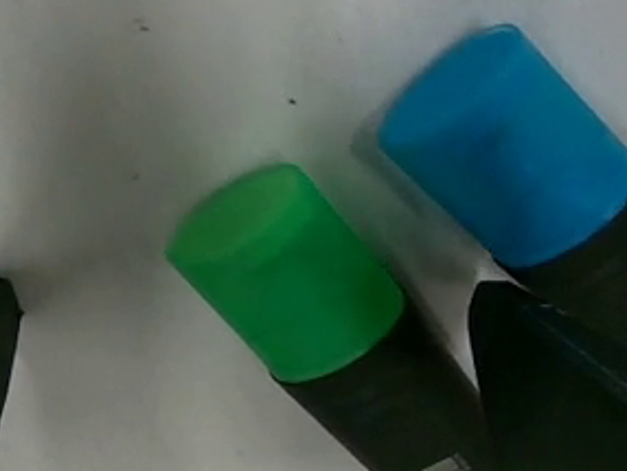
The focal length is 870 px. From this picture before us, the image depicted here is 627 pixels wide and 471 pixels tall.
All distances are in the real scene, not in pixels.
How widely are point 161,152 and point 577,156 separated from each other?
62mm

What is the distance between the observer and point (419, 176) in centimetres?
13.2

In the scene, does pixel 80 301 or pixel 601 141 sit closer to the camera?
pixel 601 141

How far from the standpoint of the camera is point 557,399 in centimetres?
11.2

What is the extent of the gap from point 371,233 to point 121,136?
0.046 meters

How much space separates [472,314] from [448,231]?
0.015 m

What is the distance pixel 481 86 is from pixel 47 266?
77 mm

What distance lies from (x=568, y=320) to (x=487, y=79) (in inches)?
1.38

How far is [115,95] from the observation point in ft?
0.419

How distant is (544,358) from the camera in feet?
0.379

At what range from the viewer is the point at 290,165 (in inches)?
5.42

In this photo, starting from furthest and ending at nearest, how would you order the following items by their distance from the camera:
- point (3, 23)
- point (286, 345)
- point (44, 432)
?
point (44, 432)
point (286, 345)
point (3, 23)

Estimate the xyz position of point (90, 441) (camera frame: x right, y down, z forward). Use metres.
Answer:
(-0.044, 0.041, 0.171)

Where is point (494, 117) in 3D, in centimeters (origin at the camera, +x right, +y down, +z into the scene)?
(2.6, -1.7, 12.5)

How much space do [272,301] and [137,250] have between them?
0.027 metres

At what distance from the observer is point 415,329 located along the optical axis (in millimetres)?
149

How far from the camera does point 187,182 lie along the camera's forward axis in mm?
138

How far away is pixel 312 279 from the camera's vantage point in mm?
134

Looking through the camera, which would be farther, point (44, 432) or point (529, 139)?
point (44, 432)

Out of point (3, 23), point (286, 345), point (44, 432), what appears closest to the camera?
point (3, 23)

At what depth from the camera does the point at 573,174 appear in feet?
0.424

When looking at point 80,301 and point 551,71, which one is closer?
point 551,71

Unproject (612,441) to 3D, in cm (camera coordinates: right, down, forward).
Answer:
(3.1, 2.2, 9.6)
